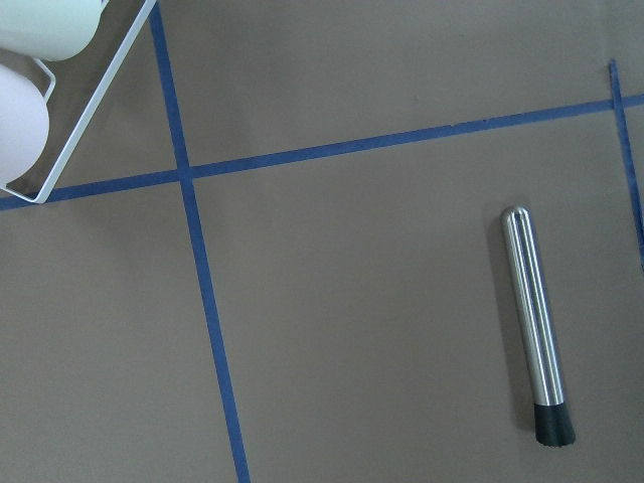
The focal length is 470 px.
**How far back from the lens is the spot at pixel 527,444?**
423 millimetres.

**Report the depth value at the spot at pixel 502,383.**
420 millimetres.

**depth of the spot at pixel 114,25**
373 millimetres.

**depth of the spot at pixel 192,404**
381 millimetres.

**Is the spot at pixel 186,150 at less than 190 millimetres from the camera?**
Nope.

**I'm trying to tell which is farther from the camera, the spot at pixel 29,141 or the spot at pixel 258,22.**
The spot at pixel 258,22.

